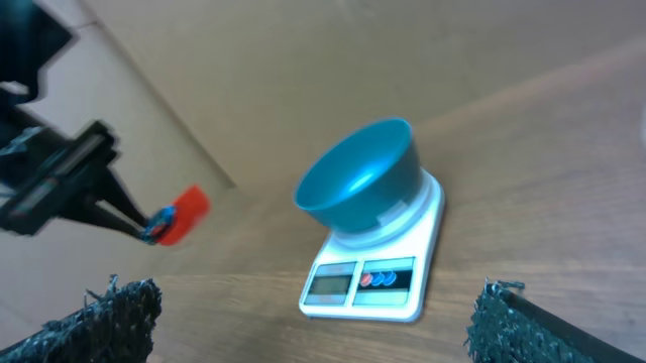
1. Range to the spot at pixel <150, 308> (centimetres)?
Roughly 9.0 centimetres.
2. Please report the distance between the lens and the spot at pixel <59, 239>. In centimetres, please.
Depth: 82.1 centimetres.
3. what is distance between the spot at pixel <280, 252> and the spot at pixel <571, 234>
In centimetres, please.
Estimated: 41.1 centimetres.
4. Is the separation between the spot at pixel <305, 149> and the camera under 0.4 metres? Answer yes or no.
No.
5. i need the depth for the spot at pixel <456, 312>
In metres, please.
It's 0.281 metres away.
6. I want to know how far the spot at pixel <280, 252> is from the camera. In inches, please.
Approximately 22.2 inches.
